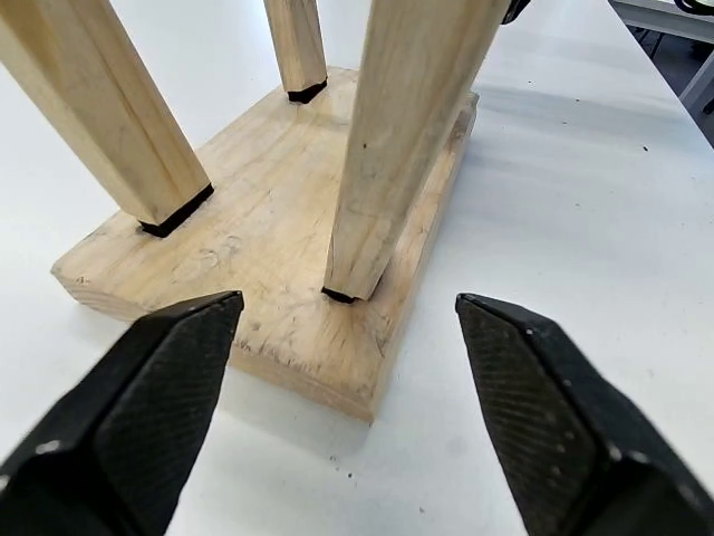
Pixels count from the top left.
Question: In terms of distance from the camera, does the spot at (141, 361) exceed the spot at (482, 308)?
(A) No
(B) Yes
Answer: (A)

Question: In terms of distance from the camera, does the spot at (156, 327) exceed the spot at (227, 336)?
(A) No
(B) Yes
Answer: (A)

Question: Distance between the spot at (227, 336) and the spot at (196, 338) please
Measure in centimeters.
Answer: 1.9 cm

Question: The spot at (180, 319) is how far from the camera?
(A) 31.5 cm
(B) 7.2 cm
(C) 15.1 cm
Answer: (B)

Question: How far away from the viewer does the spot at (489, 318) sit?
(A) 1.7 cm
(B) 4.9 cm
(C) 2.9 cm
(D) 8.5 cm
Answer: (D)

